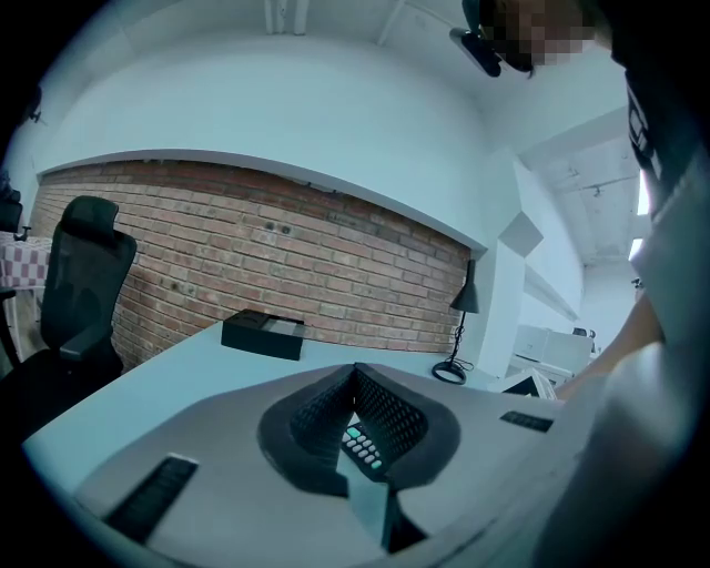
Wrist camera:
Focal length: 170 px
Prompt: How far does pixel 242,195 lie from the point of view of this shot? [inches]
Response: Estimated at 23.1 in.

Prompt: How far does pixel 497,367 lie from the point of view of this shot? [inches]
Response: Estimated at 30.1 in.

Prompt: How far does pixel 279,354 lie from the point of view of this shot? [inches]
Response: Estimated at 17.7 in.

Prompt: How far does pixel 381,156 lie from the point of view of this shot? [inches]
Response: Estimated at 24.2 in.

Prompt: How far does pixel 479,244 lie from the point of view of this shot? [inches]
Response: Estimated at 31.0 in.

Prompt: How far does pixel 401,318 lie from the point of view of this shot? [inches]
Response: Estimated at 31.0 in.

